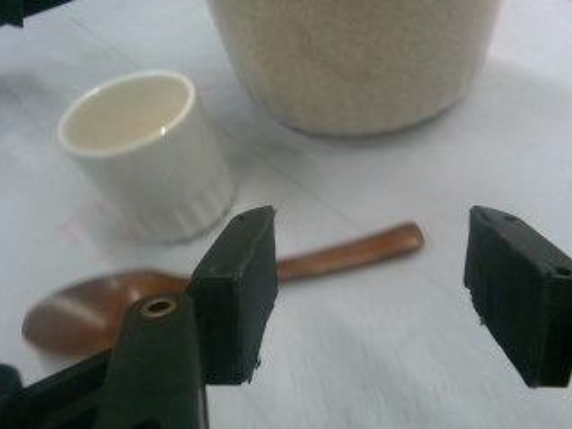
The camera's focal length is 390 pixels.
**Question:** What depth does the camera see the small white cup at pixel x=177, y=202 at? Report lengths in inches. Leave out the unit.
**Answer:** 7.4

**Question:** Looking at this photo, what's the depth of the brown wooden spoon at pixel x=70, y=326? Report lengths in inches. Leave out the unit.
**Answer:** 7.1

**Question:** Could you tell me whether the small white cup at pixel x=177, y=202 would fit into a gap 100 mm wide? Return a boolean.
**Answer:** True

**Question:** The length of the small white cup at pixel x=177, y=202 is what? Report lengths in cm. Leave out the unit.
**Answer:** 8.7

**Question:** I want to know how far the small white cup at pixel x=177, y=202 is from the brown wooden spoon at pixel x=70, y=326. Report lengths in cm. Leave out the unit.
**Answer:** 7.6

